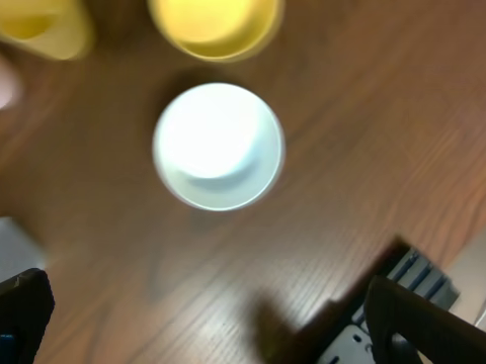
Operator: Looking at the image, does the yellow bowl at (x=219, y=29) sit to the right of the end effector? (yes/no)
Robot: Yes.
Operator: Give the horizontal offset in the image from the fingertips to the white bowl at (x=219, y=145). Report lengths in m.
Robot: 0.015 metres right, approximately.
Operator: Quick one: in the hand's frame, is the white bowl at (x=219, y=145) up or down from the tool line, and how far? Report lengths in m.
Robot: Shift 0.040 metres down.
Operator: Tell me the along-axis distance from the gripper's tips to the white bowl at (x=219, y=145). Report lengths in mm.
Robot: Looks like 263 millimetres.
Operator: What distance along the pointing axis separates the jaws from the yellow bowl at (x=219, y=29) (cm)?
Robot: The yellow bowl at (x=219, y=29): 31.1 centimetres.
